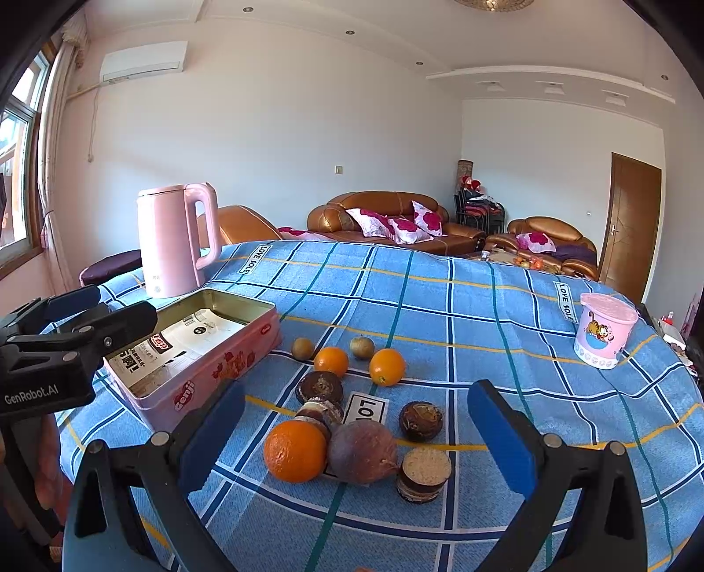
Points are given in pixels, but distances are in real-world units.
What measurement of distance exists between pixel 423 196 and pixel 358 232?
1.45 metres

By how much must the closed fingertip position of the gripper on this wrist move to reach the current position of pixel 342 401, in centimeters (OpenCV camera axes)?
(-1.3, 5.4, 10.9)

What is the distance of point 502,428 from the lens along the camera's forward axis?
0.07 metres

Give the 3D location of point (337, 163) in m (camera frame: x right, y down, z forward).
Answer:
(-0.194, -1.511, 2.636)

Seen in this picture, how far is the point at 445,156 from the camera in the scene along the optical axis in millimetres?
3635

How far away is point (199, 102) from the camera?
155.4 centimetres

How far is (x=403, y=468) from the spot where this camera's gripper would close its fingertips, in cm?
7.6

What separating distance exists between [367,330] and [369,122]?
3181 millimetres

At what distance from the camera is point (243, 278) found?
493 mm

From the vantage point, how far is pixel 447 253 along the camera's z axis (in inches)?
106.45

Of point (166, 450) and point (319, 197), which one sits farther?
point (319, 197)

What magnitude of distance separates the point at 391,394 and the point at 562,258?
11.030 feet

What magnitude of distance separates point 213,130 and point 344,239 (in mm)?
1566

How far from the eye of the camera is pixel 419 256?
489 mm

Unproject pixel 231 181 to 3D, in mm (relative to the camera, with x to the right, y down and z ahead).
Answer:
(-1097, -1084, 2046)

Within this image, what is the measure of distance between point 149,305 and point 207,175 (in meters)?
2.39

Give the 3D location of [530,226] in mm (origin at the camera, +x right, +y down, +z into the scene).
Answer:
(2395, -1047, 3017)

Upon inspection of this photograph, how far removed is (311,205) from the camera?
2.64 m

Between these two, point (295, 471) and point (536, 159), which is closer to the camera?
point (295, 471)

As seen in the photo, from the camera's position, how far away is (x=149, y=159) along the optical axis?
1501 millimetres

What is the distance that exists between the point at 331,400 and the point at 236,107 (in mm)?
2628

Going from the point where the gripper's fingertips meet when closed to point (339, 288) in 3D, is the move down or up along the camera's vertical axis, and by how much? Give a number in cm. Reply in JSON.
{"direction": "up", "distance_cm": 6.1}

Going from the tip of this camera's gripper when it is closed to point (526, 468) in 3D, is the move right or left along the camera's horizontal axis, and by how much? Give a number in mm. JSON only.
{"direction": "right", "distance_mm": 48}

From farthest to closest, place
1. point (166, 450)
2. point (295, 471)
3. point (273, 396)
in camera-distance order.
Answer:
point (273, 396) > point (295, 471) > point (166, 450)

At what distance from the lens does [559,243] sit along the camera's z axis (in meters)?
2.64

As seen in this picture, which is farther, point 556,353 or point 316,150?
point 316,150

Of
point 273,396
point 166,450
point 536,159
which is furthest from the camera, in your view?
point 536,159
